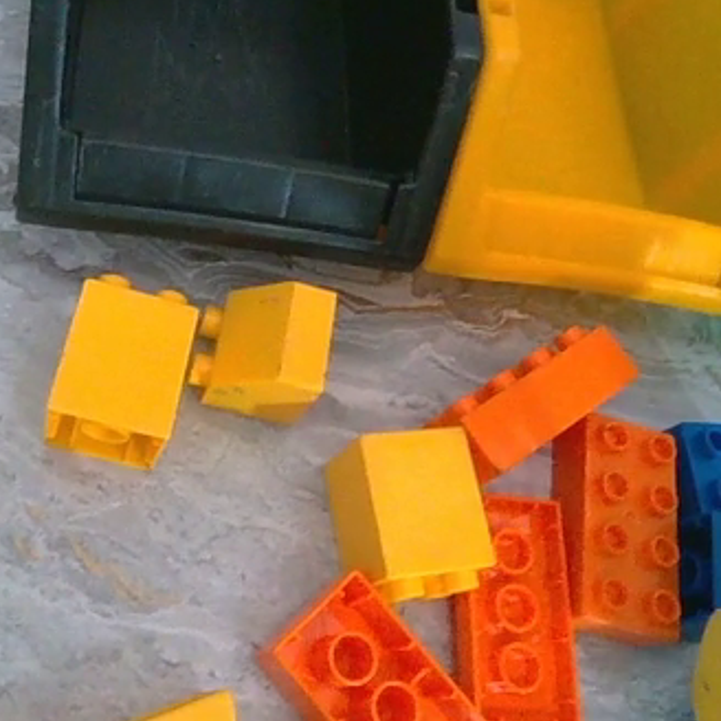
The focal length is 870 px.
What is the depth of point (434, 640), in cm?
24.5
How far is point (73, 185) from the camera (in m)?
0.234
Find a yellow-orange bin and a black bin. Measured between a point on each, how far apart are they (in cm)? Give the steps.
Yellow-orange bin: pixel (653, 126), depth ~ 33.4 cm
Black bin: pixel (253, 58), depth ~ 31.5 cm
Difference across the image ~ 15.7 cm
Depth difference = 33.4 - 31.5 = 1.9 cm
Total distance = sqrt(difference across the image**2 + depth difference**2) = sqrt(15.7**2 + 1.9**2) = 15.8 cm
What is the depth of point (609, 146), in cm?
34.2
